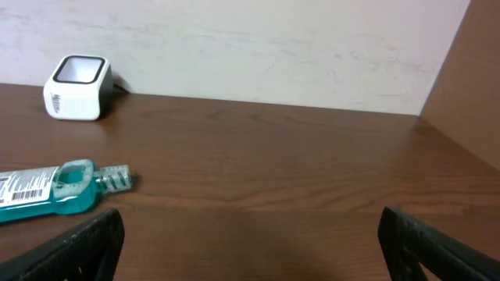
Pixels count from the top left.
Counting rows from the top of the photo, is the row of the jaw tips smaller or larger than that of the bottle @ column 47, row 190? larger
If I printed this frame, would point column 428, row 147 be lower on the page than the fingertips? no
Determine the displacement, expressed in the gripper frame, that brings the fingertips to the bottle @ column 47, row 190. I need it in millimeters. left: 209 millimeters; down: 85 millimeters; forward: 141 millimeters
